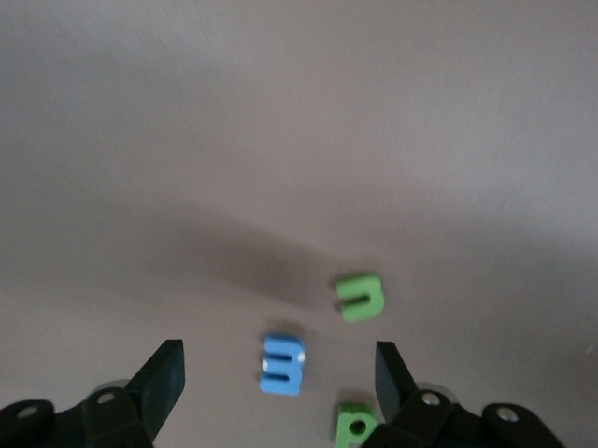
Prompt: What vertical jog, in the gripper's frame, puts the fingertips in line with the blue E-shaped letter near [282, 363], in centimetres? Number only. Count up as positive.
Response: -2.1

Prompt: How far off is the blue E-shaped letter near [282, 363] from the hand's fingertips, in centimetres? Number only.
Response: 4.9

